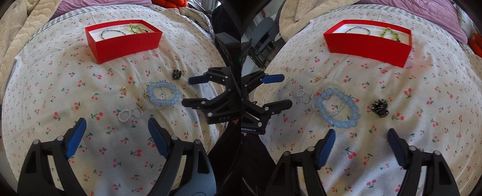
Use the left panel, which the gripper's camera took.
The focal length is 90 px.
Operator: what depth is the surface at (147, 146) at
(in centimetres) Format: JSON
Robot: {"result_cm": 12.3}
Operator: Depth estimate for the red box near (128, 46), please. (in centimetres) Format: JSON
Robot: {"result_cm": 18.1}
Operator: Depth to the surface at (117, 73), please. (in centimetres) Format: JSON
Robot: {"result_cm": 17.8}
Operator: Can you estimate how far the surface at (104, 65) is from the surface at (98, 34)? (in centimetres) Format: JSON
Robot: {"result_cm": 8.6}
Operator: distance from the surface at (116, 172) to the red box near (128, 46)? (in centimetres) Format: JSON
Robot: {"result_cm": 23.5}
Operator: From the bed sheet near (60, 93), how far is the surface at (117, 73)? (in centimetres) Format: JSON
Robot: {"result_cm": 11.6}
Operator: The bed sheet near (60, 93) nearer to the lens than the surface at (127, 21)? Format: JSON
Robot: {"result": true}
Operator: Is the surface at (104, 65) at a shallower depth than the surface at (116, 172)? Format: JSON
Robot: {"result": false}
